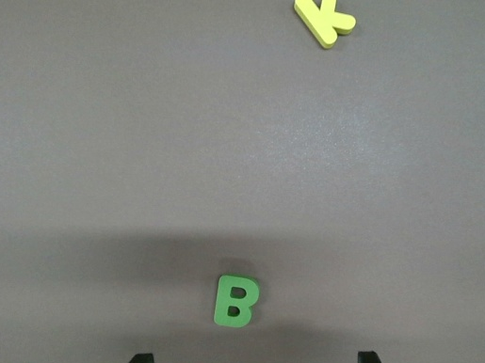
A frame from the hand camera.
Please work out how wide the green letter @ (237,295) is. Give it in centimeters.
Roughly 2.2cm.
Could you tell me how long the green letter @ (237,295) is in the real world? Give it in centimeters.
Looks like 3.1cm.
